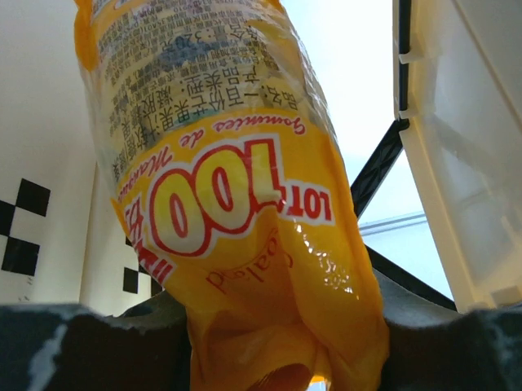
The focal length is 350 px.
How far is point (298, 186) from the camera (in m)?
0.074
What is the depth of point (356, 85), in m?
0.562
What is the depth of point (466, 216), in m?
0.278
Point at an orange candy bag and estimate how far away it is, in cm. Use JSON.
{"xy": [222, 164], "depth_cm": 7.5}
